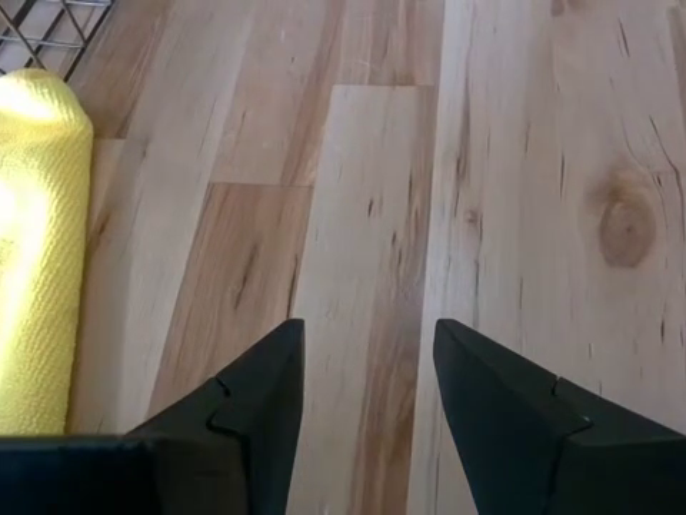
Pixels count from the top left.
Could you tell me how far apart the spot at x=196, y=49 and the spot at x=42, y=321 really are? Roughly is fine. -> approx 0.14 m
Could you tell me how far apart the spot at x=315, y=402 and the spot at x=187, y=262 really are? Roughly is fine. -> approx 0.07 m
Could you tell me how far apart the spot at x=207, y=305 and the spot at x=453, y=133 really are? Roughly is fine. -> approx 0.11 m
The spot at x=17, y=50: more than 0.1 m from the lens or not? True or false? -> True
